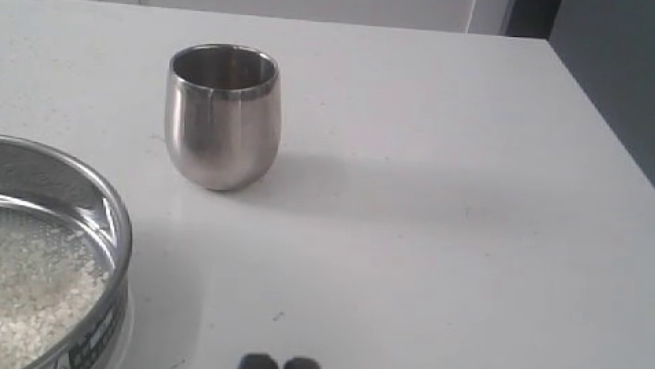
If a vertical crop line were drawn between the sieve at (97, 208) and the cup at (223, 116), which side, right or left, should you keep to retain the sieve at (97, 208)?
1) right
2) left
2
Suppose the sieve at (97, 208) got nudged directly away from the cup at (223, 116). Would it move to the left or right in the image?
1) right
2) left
2
